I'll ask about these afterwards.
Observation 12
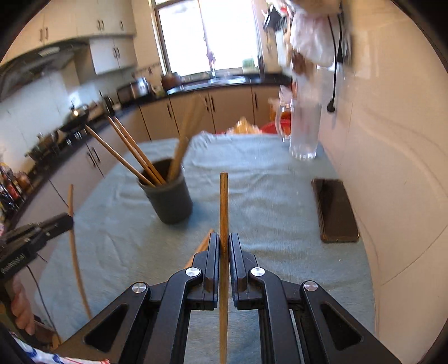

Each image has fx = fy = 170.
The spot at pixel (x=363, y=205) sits 37 cm from the camera.
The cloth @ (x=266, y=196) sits 34 cm from the camera.
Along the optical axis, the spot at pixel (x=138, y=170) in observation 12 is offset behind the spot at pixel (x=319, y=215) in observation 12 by 21 cm.
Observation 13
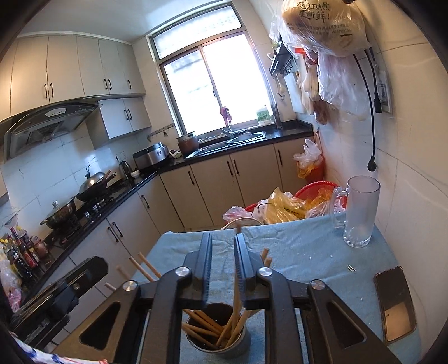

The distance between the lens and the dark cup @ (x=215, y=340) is 19 cm.
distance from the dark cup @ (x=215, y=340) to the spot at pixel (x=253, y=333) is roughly 8 cm
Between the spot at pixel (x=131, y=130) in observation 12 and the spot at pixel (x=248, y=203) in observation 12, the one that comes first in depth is the spot at pixel (x=248, y=203) in observation 12.
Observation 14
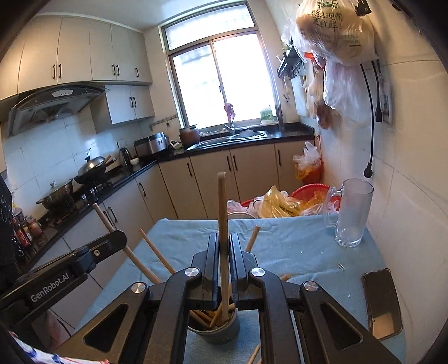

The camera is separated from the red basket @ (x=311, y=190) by 82 cm.
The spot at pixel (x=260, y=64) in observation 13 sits 139 cm from the camera.
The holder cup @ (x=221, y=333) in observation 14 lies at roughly 18 cm from the camera.
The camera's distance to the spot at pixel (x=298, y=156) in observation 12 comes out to 43 cm.
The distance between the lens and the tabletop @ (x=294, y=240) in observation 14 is 40 cm.
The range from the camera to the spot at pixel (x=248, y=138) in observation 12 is 54 cm.
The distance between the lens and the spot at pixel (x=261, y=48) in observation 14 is 132 cm.
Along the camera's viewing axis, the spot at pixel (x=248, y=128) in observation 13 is 174 cm out.
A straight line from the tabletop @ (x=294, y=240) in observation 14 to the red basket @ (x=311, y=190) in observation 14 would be 52 cm long.
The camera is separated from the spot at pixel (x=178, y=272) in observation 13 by 8 cm.
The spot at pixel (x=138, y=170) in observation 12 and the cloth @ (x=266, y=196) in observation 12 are 39 cm apart.
